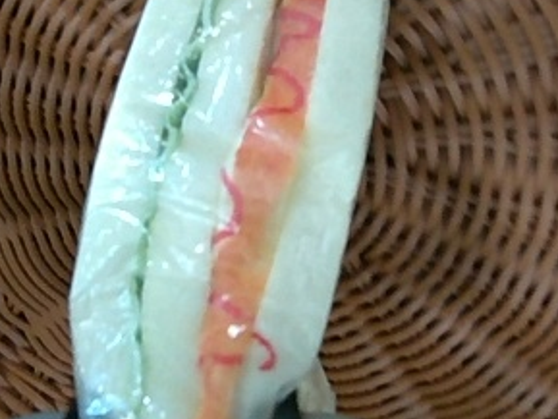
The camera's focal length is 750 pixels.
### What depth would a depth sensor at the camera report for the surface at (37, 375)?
24.5 cm

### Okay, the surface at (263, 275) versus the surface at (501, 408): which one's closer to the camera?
The surface at (263, 275)

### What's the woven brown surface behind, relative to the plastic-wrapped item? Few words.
behind the wrapped sandwich

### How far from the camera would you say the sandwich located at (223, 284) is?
13.1 cm

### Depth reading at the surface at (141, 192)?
13.6 cm

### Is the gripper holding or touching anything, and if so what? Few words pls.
the wrapped sandwich, it looks like

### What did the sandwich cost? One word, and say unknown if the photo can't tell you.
Unknown

